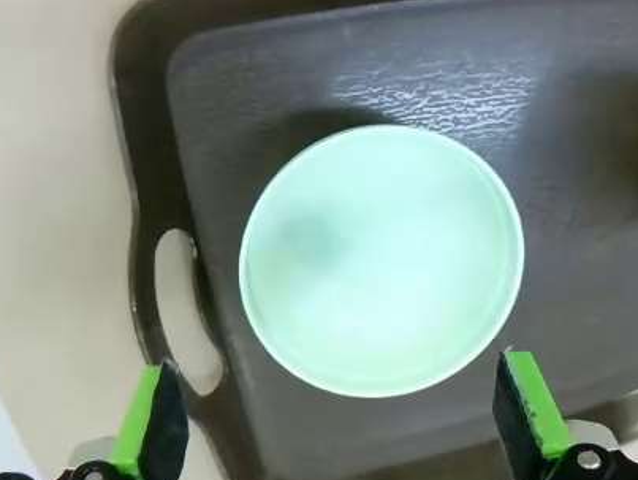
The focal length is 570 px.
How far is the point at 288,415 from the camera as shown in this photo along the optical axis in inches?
11.99

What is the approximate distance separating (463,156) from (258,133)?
94 millimetres

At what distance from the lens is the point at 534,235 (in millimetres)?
285

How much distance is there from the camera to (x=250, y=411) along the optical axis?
30.1 centimetres

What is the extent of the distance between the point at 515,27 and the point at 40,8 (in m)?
0.23

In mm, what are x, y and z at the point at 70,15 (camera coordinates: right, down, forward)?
(-118, -102, 236)

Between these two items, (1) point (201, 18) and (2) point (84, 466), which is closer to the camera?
(2) point (84, 466)

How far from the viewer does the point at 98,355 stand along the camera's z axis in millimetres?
289

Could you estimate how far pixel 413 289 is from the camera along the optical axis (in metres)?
0.26

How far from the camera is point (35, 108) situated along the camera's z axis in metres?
0.25

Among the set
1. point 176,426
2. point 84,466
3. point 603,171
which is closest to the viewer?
point 84,466

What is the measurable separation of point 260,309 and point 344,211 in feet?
0.19

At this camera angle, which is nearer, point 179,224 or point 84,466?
point 84,466

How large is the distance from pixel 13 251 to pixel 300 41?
177 millimetres

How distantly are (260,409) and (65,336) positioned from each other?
0.11m

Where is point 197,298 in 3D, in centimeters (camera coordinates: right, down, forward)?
(-6.0, 2.9, 27.6)

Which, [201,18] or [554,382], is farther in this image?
[554,382]

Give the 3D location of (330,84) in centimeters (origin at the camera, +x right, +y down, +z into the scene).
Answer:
(0.4, -7.0, 25.4)

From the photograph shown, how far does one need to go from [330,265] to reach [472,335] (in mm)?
72

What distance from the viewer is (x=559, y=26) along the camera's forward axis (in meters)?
0.25

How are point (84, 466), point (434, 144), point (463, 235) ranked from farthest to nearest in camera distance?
point (463, 235)
point (434, 144)
point (84, 466)

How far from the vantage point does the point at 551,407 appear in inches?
4.51

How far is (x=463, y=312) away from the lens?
0.25 m
